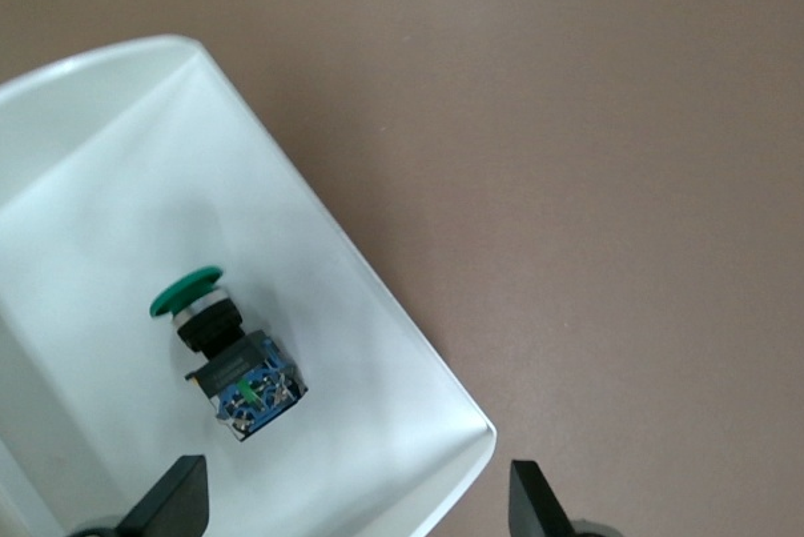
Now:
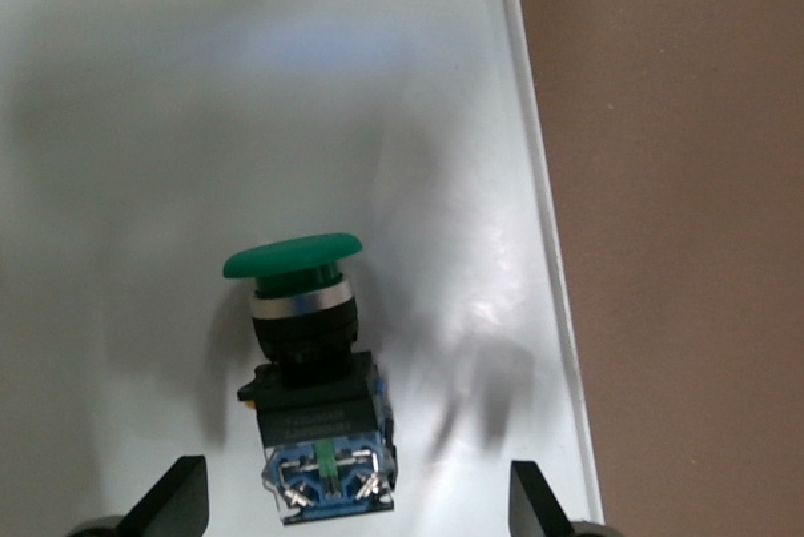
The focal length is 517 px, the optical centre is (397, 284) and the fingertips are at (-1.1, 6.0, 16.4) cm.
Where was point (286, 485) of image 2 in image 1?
[232, 417]
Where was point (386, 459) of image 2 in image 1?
[279, 375]
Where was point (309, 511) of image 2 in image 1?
[251, 426]
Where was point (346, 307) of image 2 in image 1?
[224, 302]
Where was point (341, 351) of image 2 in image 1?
[229, 327]
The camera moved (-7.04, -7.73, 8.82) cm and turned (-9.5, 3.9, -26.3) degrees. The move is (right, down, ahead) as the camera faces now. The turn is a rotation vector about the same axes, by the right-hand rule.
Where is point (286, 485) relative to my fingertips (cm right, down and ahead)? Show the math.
Match in image 1: (232, 417)
Lens distortion: small
Without the rotation = (232, 417) rotated by (9.5, -3.9, 26.3) degrees = (173, 239)
Parallax in y = 239 − 485 = -246 px
Pixels from centre = 239 − 284 = -45 px
Depth = (focal length × move down − pixels from centre × move ahead) / parallax = (517 × (-7.73) − (-45) × 8.82) / (-246) = (-3996.41 − (-396.9)) / (-246) = -3599.51 / (-246) = 14.6 cm
Right of the camera = (x − centre x) × depth / focal length = (286 − 397) × 14.6 / 517 = -3.1 cm
Down from the camera = (y − centre y) × depth / focal length = (485 − 284) × 14.6 / 517 = 5.7 cm
From the fingertips = (right, down, depth) − fingertips = (-3.1, 5.7, 14.6) − (-1.1, 6.0, 16.4) = (-2.0, -0.3, -1.8) cm
Would closing now pinch that exact spot? maybe
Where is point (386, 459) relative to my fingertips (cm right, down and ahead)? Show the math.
Match in image 1: (279, 375)
Lens distortion: small
Without the rotation = (279, 375) rotated by (9.5, -3.9, 26.3) degrees = (234, 222)
Parallax in y = 222 − 459 = -237 px
Pixels from centre = 222 − 284 = -62 px
Depth = (focal length × move down − pixels from centre × move ahead) / parallax = (517 × (-7.73) − (-62) × 8.82) / (-237) = (-3996.41 − (-546.84)) / (-237) = -3449.57 / (-237) = 14.6 cm
Right of the camera = (x − centre x) × depth / focal length = (386 − 397) × 14.6 / 517 = -0.3 cm
Down from the camera = (y − centre y) × depth / focal length = (459 − 284) × 14.6 / 517 = 4.9 cm
From the fingertips = (right, down, depth) − fingertips = (-0.3, 4.9, 14.6) − (-1.1, 6.0, 16.4) = (0.8, -1.1, -1.8) cm
Would closing now pinch that exact spot? maybe
